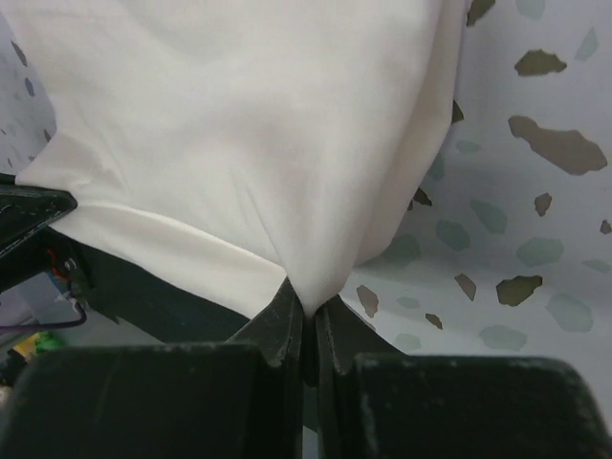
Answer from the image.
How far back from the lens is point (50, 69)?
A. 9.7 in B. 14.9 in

A.

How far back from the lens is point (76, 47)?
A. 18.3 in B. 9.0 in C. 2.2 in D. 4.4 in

B.

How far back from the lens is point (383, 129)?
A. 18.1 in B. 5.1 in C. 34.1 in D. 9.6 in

B.

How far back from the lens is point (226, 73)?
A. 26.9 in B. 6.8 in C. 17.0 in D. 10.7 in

B.

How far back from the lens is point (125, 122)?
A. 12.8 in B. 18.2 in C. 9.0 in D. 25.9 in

C.

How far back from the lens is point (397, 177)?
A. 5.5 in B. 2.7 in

A.

